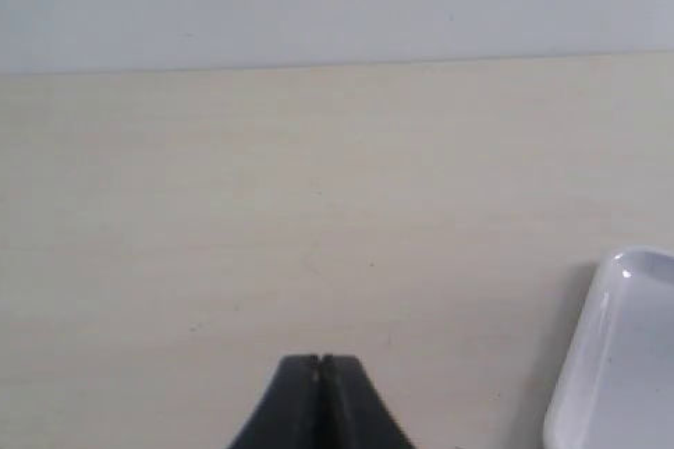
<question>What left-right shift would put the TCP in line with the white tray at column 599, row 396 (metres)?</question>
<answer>0.135 metres to the right</answer>
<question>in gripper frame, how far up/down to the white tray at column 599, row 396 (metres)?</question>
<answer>0.125 metres down</answer>
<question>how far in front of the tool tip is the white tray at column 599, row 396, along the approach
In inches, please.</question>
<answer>7.3 inches</answer>
